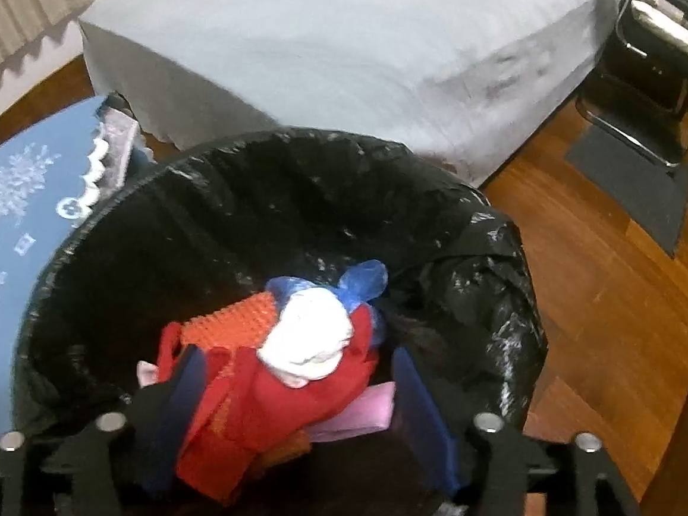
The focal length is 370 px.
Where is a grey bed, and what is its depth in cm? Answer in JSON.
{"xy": [359, 15], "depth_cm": 51.9}
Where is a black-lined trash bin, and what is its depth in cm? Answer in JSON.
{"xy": [276, 157], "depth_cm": 28.7}
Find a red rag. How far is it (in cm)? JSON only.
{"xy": [282, 407], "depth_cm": 24.7}
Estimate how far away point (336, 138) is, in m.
0.261
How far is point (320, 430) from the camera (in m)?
0.248
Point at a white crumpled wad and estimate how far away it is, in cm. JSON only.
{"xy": [308, 336], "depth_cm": 25.4}
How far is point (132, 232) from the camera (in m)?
0.288
